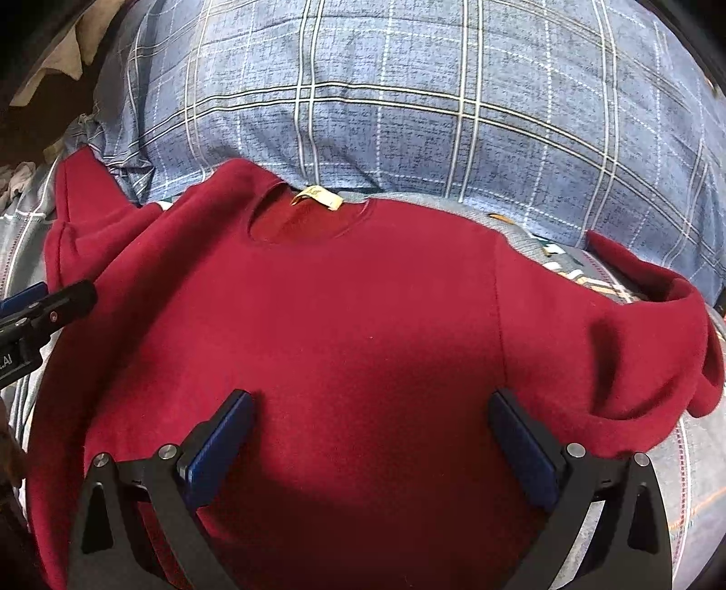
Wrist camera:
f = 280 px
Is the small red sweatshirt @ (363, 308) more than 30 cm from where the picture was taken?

No.

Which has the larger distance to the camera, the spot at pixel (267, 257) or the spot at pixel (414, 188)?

The spot at pixel (414, 188).

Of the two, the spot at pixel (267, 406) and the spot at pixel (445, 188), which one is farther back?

The spot at pixel (445, 188).

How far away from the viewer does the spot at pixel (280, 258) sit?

16.5 cm.

